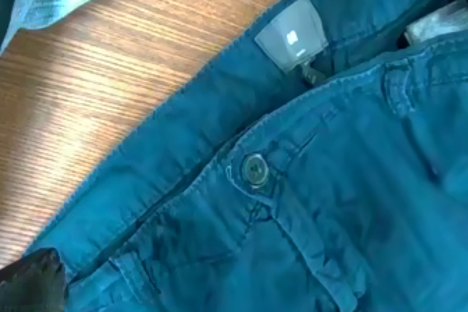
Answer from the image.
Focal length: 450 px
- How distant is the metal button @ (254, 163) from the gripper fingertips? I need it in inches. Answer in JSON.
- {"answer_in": 7}
